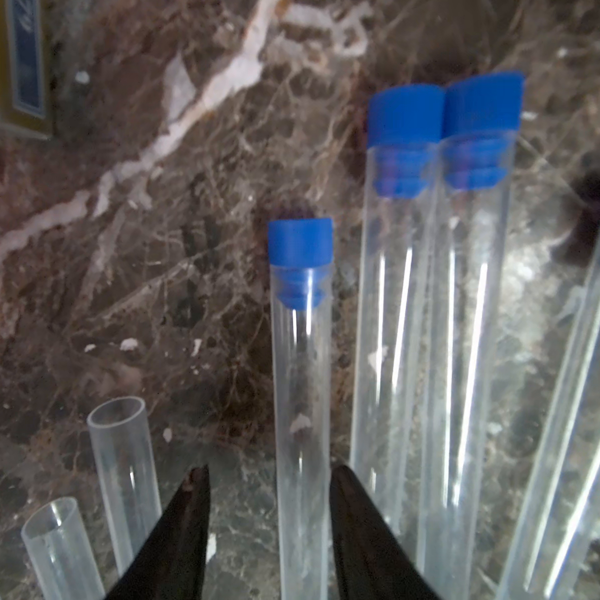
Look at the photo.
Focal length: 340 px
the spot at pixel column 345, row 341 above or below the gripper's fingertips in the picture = above
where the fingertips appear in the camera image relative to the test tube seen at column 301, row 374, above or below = below
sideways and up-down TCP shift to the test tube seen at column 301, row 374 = 1.0 cm right, 2.4 cm up
